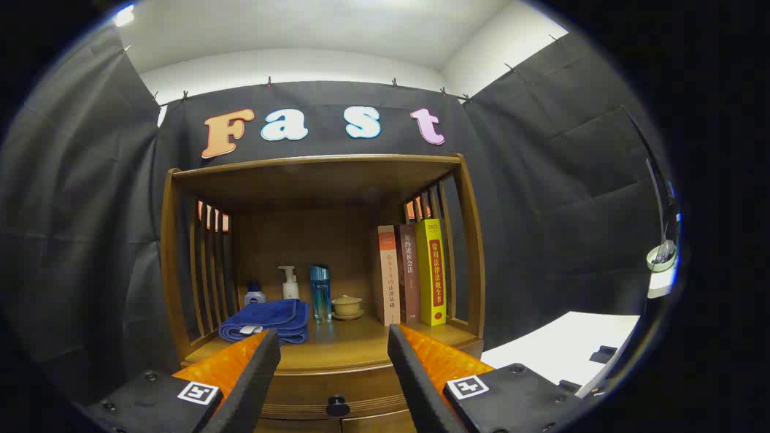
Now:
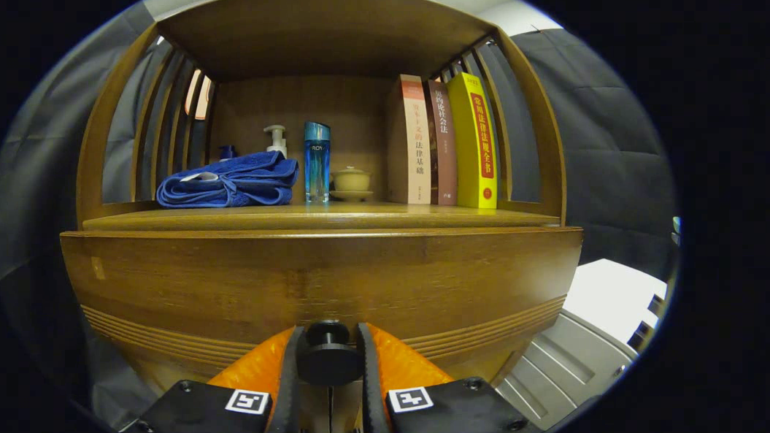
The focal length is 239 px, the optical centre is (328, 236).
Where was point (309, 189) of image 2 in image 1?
[317, 312]
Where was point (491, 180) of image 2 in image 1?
[441, 306]
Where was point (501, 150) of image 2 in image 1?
[449, 282]
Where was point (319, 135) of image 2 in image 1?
[321, 276]
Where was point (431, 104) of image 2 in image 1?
[401, 250]
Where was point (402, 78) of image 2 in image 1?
[379, 230]
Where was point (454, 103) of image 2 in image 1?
[419, 246]
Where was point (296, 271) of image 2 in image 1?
[322, 390]
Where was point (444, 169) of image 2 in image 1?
[409, 299]
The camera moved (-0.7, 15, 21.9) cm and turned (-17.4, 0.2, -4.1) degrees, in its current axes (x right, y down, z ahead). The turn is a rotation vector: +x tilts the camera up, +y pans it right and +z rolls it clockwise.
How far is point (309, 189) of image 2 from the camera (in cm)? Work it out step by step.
In image 1: (317, 312)
Lens distortion: too large to triangulate
Depth by eye ≈ 48.5 cm
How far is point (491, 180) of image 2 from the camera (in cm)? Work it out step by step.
In image 1: (441, 306)
Lens distortion: too large to triangulate
Depth by eye ≈ 30.2 cm
